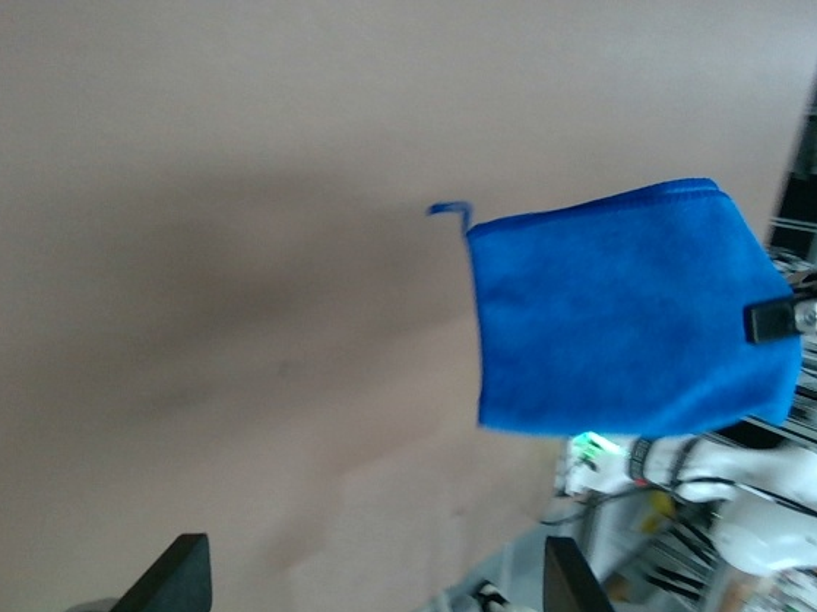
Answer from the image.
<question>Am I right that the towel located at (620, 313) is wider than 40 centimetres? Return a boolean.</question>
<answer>False</answer>
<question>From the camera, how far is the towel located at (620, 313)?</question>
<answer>16.2 inches</answer>
